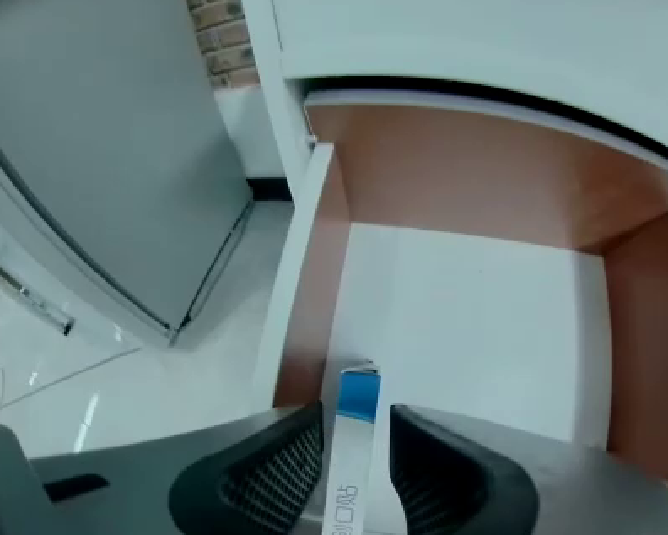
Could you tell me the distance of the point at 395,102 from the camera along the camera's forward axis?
0.122m

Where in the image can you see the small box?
(344,510)

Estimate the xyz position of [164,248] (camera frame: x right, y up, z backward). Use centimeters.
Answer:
(-36.3, 4.2, -49.5)

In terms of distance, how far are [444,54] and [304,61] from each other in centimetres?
7.2

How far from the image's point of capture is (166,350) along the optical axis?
558 millimetres

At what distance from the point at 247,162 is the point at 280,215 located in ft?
0.663

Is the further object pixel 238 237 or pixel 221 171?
pixel 238 237

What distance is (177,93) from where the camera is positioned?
45.2 cm

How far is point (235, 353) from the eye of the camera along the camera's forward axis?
561 millimetres

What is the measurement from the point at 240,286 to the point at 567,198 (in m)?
0.691

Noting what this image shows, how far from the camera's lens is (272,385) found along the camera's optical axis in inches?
4.40

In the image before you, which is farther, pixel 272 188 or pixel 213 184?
pixel 272 188

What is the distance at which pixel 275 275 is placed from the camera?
0.689m

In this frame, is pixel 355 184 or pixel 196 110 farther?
pixel 196 110

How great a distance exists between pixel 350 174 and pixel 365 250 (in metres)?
0.073

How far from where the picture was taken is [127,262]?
1.327 ft

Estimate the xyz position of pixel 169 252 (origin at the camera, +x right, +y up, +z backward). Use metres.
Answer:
(-0.361, 0.035, -0.512)

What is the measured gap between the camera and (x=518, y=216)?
0.588ft
